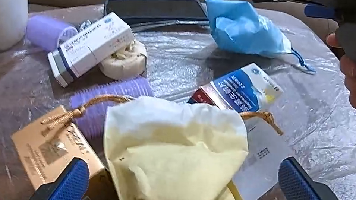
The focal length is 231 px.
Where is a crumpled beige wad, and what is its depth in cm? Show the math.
Location: (123, 62)
Edges: (109, 77), (146, 52)
Apparent size = √((146 − 109)² + (77 − 52)²) = 45 px
True size ≈ 4.8 cm
Depth = focal length × true size / apparent size = 231 × 4.8 / 45 = 24.6 cm
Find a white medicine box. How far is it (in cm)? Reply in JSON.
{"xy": [92, 49], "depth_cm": 21.5}
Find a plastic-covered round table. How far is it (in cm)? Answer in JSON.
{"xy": [334, 138], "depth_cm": 23.5}
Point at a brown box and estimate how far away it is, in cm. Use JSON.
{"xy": [54, 150], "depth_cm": 12.1}
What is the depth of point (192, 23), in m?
0.322
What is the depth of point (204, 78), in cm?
26.0
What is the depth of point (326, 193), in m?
0.073
